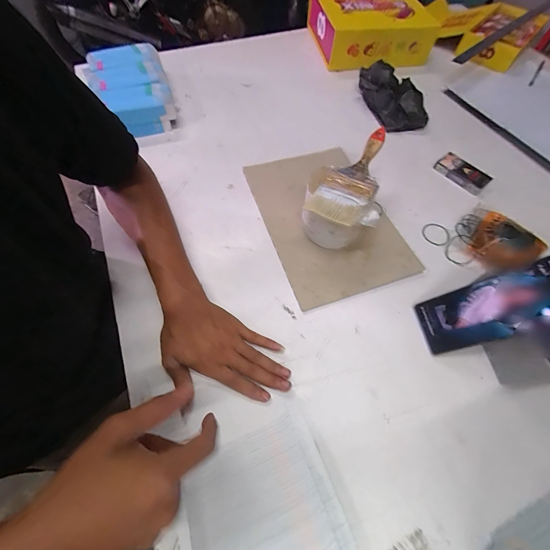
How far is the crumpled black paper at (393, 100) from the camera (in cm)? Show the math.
Opposite edges: (370, 65), (417, 130)
True span ≈ 18.1 cm
Apparent span = √((417 - 370)² + (130 - 65)²) = 80 px
Focal length ≈ 280 px
Distance from the camera = focal length × true span / apparent span = 280 × 18.1 / 80 = 63.4 cm
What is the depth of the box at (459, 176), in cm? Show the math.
Opposite edges: (438, 158), (484, 188)
True span ≈ 10.6 cm
Apparent span = √((484 - 438)² + (188 - 158)²) = 55 px
Distance from the camera = focal length × true span / apparent span = 280 × 10.6 / 55 = 54.0 cm
